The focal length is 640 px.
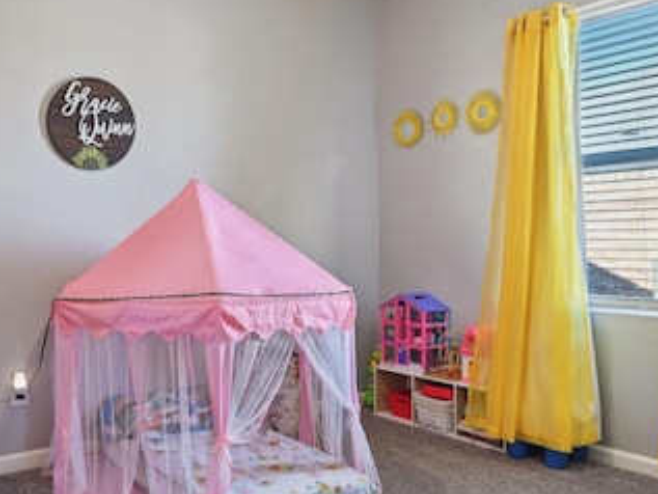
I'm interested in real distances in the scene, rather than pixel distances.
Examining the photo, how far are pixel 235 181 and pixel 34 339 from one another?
1.59 m

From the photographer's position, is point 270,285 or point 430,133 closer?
point 270,285

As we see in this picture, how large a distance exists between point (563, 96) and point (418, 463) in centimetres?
212

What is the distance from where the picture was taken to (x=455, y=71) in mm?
4337

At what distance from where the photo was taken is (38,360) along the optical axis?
10.6 feet

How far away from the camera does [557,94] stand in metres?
3.61

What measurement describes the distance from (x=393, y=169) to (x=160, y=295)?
2655 millimetres

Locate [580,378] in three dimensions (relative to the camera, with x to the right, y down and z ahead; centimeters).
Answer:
(127, 68, 357)

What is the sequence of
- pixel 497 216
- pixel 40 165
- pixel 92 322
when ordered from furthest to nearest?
1. pixel 497 216
2. pixel 40 165
3. pixel 92 322

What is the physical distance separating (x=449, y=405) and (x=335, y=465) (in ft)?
4.34

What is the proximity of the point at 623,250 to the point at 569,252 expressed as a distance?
0.30 metres

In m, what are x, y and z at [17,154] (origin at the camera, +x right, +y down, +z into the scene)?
(-1.64, -0.49, 3.13)

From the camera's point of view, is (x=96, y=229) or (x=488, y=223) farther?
(x=488, y=223)

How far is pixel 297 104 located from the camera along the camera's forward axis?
4.40m

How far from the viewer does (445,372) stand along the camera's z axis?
4182 mm

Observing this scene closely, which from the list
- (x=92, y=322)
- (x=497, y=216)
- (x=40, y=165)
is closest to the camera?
(x=92, y=322)

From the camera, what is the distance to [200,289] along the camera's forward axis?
8.10 feet

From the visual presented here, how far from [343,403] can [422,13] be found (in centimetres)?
290

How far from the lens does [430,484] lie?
3.28 m

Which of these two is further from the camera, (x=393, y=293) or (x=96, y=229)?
(x=393, y=293)

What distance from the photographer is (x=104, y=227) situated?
136 inches

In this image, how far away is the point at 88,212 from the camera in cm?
340

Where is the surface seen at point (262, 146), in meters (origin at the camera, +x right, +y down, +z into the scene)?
(-0.46, -0.67, 4.22)
